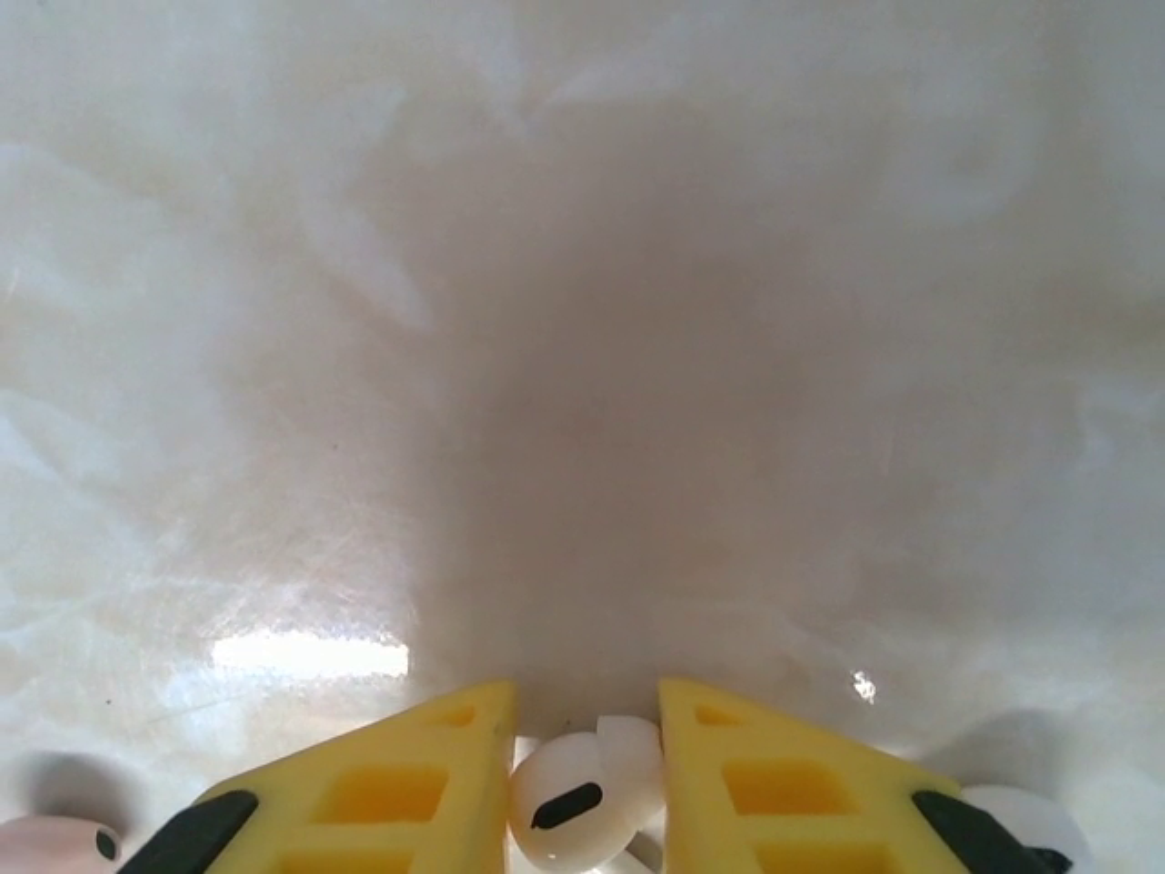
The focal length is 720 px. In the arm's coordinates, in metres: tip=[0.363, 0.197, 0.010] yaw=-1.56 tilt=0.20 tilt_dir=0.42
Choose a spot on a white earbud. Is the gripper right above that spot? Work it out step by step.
White earbud: at (579, 798)
Going straight down, the gripper lands at: (587, 715)
Error right in the picture ≈ -0.001 m
Error up in the picture ≈ -0.005 m
Picture right, in the arm's axes = (cos(yaw), sin(yaw)) = (cos(-1.56), sin(-1.56)) = (0.011, -1.000)
Picture up, in the arm's axes = (-sin(yaw), cos(yaw)) = (1.000, 0.011)
Move = error right × picture right + error up × picture up = -0.001 × (0.011, -1.000) + (-0.005) × (1.000, 0.011) = (-0.005, 0.001) m
Target = tip + move = (0.363, 0.197) + (-0.005, 0.001) = (0.358, 0.198) m
Distance to move = √((-0.005)² + 0.001²) = 0.005 m
Lined up (within 0.02 m)? 0.005 < 0.02, so yes
